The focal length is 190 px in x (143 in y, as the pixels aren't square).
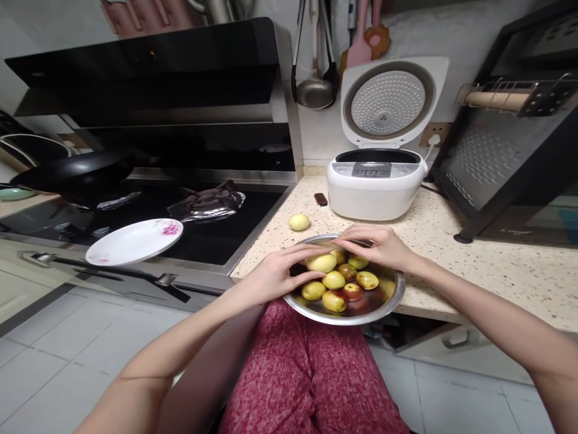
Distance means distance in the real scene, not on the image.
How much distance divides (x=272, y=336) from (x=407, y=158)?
0.666 m

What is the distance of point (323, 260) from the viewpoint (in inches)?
12.11

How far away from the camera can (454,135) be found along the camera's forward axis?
0.511 m

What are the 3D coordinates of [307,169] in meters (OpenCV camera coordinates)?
(0.077, -0.256, 0.778)

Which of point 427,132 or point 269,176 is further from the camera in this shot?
point 269,176

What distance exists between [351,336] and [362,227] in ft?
1.215

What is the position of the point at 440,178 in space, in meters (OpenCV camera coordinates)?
(0.487, -0.165, 0.571)

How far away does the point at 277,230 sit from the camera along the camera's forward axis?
1.649ft

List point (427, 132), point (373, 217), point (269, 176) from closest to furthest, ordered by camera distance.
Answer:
point (373, 217) < point (427, 132) < point (269, 176)

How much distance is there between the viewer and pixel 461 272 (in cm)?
32.8

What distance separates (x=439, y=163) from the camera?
23.09 inches

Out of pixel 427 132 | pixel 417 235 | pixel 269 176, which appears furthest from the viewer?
pixel 269 176

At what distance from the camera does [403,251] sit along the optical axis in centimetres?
27.0

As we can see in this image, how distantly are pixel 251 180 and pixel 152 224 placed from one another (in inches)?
19.33

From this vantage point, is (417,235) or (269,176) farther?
(269,176)

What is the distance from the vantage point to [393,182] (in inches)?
14.35

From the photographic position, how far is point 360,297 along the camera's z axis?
0.306 m

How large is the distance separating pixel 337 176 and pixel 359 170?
0.158 ft

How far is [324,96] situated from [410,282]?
25.43 inches

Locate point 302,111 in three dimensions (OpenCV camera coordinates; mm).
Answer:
(45, -445, 610)

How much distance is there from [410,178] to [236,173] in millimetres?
792

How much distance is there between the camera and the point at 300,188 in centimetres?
69.8

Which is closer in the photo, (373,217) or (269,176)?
(373,217)
